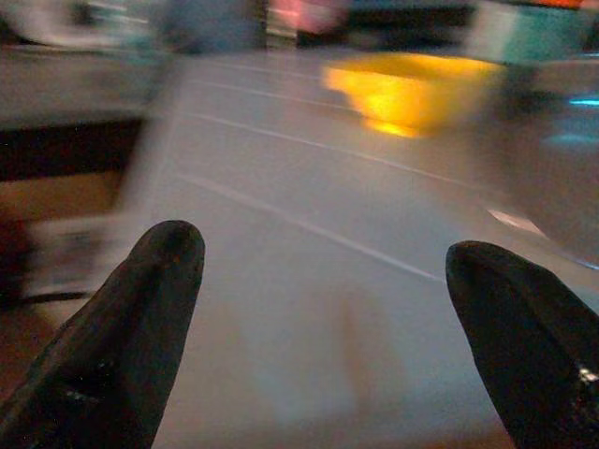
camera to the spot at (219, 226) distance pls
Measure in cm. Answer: 23.4
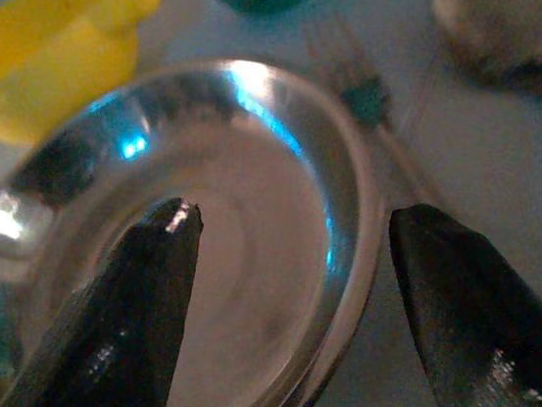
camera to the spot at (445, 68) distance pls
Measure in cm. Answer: 16.2
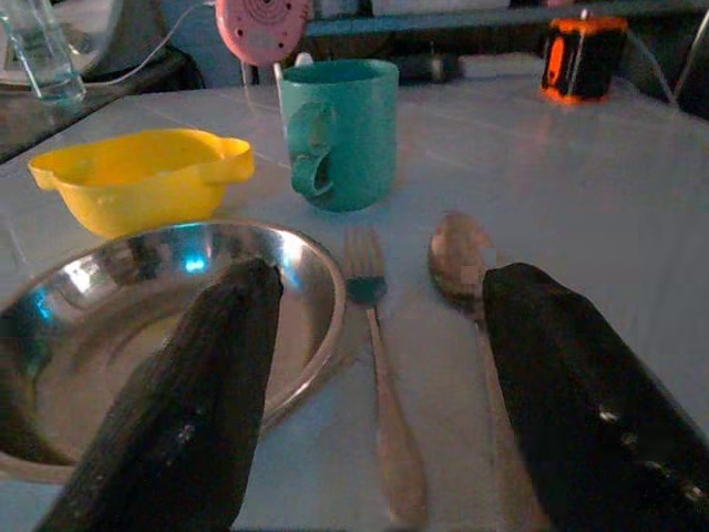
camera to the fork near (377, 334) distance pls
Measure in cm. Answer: 22.2
